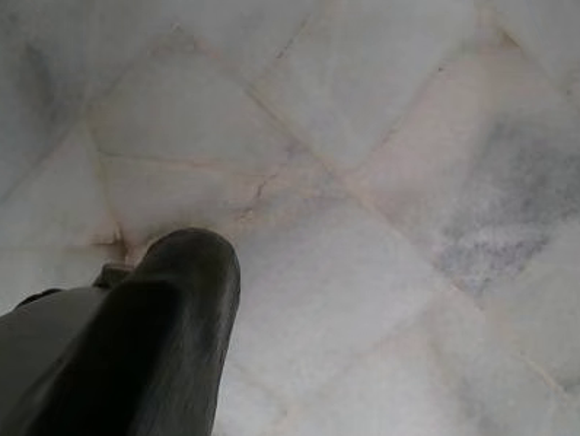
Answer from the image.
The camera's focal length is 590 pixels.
[request] Give the depth of the surface at <567, 2> relative to the camera. Use meters.
[reply] roughly 0.622 m
[request] How much is the distance from the surface at <341, 422> to the surface at <537, 218> (meters)?
[reply] roughly 0.313 m
[request] what is distance between the surface at <177, 296> and the surface at <554, 266>
Use meters.
[reply] roughly 0.645 m
